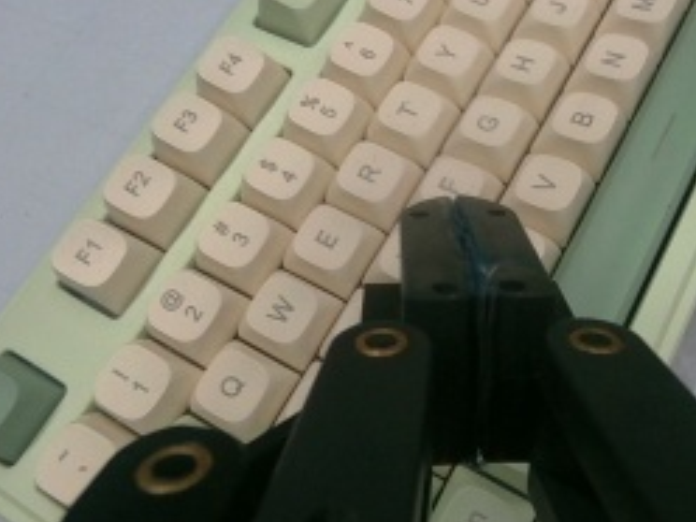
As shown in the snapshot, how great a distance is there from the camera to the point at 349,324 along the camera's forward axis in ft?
0.43

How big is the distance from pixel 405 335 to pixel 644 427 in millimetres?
31

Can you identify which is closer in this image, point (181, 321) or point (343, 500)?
point (343, 500)

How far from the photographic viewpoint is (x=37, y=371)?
14.5cm

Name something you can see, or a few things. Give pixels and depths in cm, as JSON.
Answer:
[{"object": "keyboard", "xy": [290, 220], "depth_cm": 14.5}]

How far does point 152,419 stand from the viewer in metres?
0.13

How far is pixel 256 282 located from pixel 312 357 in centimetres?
2.2

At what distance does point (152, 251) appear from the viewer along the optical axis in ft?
0.49

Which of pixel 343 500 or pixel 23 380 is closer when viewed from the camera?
pixel 343 500

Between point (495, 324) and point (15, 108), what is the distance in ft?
0.69

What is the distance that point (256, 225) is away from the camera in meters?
0.14

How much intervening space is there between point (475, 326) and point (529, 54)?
0.293ft

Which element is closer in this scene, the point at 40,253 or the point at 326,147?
the point at 326,147

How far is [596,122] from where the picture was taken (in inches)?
5.28

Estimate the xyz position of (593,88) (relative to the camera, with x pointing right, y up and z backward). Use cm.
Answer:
(5.9, 4.1, -14.1)

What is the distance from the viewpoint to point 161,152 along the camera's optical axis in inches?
6.12

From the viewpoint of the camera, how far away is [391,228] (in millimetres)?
141

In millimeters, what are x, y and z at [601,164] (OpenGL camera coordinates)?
(58, 22, -134)
